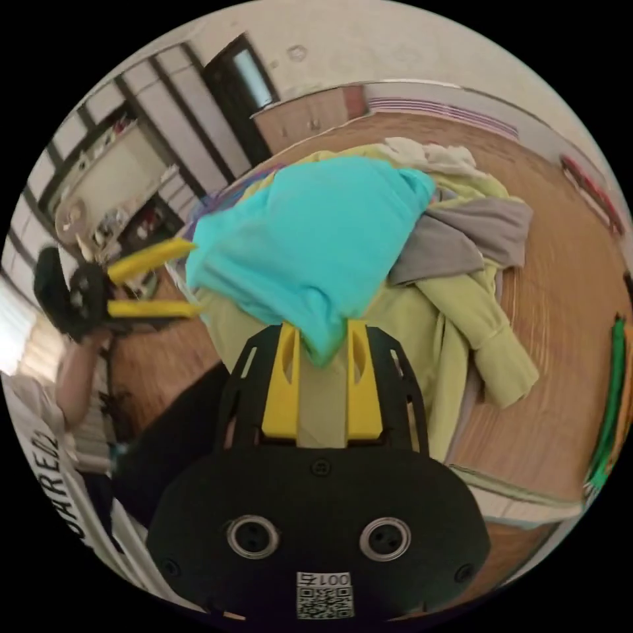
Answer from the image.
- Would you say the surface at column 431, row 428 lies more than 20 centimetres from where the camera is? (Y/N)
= N.
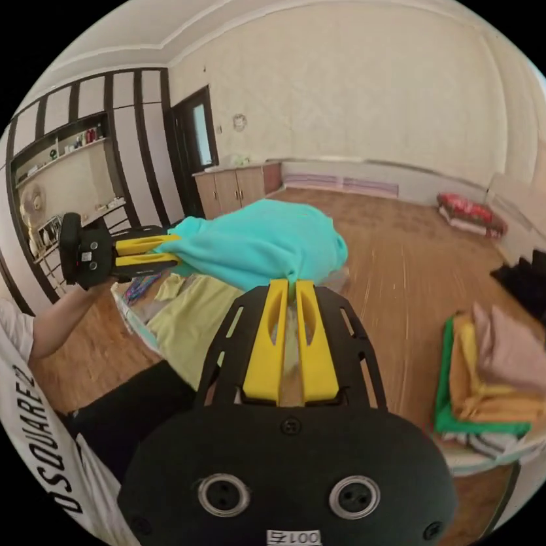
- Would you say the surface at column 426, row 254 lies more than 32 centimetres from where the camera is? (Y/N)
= Y.
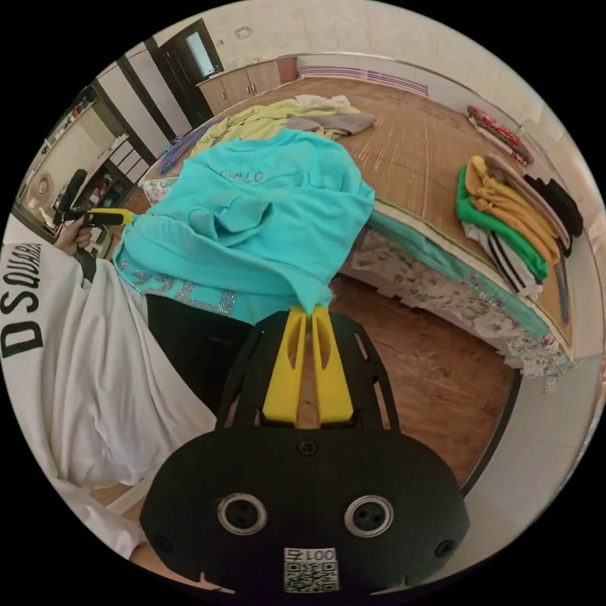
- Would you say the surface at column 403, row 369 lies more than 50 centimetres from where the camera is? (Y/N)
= Y.
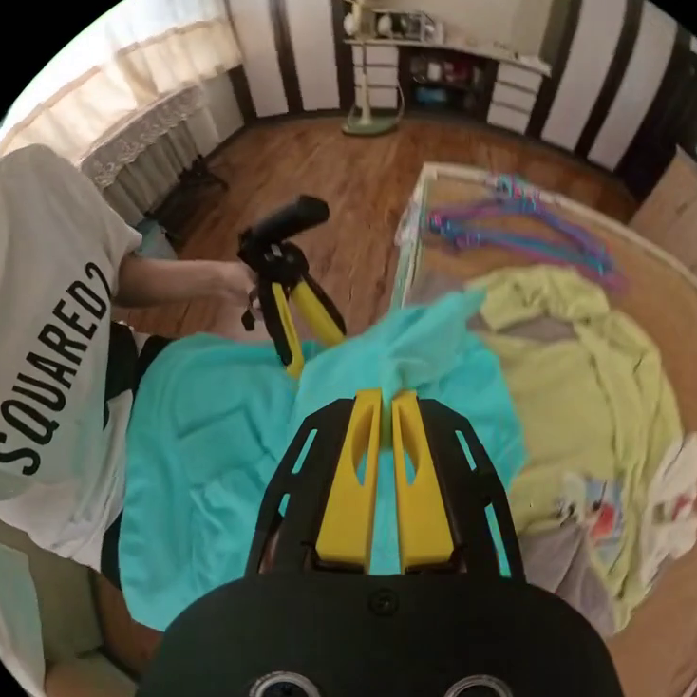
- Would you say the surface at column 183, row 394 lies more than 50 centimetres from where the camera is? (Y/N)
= N.
